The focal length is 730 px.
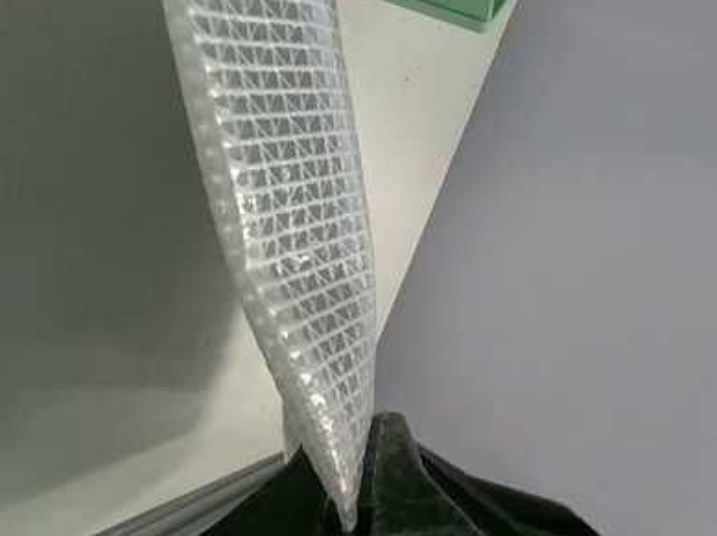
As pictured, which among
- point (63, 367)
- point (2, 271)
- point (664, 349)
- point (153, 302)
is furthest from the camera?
point (664, 349)

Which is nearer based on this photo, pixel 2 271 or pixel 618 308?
pixel 2 271

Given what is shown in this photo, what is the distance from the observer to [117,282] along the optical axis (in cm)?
30.3

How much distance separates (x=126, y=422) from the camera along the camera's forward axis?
0.349m

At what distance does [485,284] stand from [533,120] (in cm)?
17.3

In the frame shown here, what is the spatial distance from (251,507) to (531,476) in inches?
27.59

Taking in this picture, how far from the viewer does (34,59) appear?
0.747 feet

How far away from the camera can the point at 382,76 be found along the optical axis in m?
0.472

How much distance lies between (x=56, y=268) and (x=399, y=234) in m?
0.401

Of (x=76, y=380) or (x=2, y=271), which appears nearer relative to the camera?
(x=2, y=271)

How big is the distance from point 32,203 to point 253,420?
0.931 feet

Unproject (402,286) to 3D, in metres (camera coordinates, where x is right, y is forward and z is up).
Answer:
(0.048, 0.783, -0.021)

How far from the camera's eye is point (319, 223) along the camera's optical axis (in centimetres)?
12.7

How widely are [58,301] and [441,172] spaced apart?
458 millimetres

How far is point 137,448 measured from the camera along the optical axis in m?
0.368

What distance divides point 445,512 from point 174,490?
0.379 m

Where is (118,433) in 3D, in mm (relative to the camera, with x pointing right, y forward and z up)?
(-115, 348, -80)

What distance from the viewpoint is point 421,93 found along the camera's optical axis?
0.549 metres

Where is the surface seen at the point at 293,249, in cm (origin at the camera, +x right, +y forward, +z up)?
(-1.0, 11.8, 0.3)

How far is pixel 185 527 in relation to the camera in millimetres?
457

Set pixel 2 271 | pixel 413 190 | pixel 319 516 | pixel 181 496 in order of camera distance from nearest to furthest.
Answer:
pixel 319 516 < pixel 2 271 < pixel 181 496 < pixel 413 190

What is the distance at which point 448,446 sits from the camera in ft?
2.504

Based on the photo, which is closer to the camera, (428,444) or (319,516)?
(319,516)
